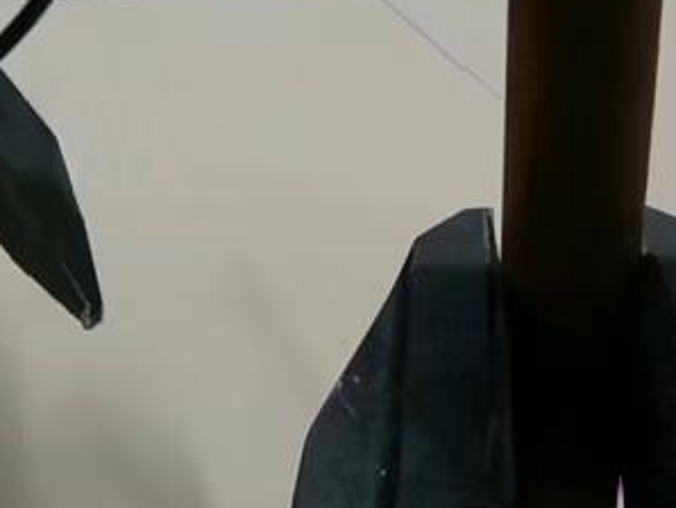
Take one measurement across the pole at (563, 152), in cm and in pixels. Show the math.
True size ~ 1.2 cm
Edges: (506, 151), (646, 155)
Size in pixels = sqrt((646 - 506)**2 + (155 - 151)**2) = 140 px
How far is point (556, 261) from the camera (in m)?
0.07
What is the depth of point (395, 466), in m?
0.06
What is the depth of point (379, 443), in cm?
6.3
